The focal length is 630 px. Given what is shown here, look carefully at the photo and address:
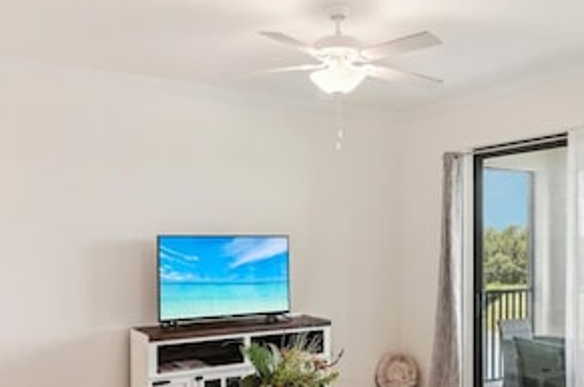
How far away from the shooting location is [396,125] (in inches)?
224

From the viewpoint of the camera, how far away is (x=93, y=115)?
4366 millimetres

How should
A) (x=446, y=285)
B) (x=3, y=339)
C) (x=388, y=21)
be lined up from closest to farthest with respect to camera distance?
(x=388, y=21) < (x=3, y=339) < (x=446, y=285)

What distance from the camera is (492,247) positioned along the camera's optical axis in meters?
4.95

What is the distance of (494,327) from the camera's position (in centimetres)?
494

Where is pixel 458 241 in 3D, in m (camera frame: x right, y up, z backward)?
(1.34, -0.39, -4.98)

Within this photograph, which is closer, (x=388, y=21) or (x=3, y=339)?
(x=388, y=21)

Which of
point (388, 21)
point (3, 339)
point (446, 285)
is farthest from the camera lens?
point (446, 285)

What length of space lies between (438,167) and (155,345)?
272 centimetres

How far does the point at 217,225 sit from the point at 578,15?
2787 mm

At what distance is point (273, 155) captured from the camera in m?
5.06

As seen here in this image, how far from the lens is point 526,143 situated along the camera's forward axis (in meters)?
4.54

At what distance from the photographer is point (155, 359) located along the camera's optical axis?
13.3 feet

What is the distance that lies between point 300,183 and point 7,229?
221cm

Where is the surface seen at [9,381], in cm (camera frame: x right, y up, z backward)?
(-178, -120, -397)

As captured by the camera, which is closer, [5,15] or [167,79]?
[5,15]

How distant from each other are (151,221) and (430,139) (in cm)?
243

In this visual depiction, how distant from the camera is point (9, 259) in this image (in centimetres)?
404

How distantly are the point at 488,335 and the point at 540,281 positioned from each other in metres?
0.69

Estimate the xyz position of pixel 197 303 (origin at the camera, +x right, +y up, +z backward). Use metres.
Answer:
(-0.66, -0.79, -4.41)

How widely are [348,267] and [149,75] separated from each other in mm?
2255

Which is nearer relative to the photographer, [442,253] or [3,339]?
[3,339]

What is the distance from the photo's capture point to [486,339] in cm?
496
